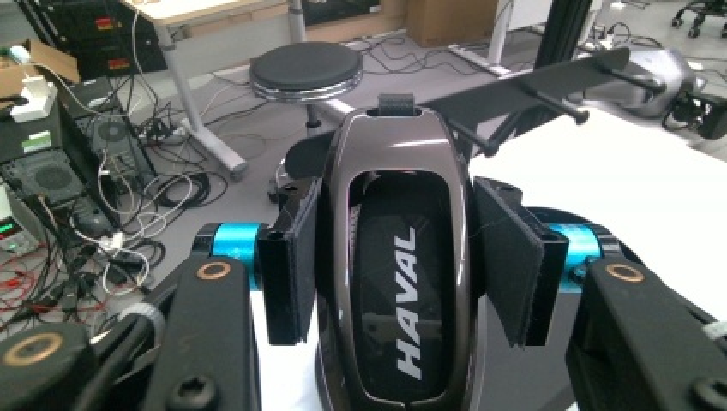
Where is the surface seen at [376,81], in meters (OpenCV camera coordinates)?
(0.071, -0.708, 2.115)

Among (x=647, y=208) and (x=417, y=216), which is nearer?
(x=417, y=216)

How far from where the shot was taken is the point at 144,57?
213.8cm

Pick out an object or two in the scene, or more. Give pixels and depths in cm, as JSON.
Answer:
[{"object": "glossy Haval key fob", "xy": [396, 257], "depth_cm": 9.4}]

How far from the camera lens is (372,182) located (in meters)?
0.098

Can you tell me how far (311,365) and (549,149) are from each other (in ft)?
1.377

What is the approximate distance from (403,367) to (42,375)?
66mm

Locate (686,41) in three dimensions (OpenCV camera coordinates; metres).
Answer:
(2.138, -1.087, 2.451)

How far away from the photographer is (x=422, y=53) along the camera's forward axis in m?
2.390

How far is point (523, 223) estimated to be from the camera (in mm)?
80

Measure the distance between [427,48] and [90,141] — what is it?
1.980m

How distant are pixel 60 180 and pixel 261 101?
1.036 meters

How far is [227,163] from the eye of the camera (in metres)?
1.468

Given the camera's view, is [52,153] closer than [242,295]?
No

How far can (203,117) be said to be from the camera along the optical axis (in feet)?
6.084

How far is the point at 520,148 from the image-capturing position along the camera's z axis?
0.515 m

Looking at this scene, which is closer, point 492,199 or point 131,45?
point 492,199

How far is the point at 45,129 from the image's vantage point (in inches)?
44.33
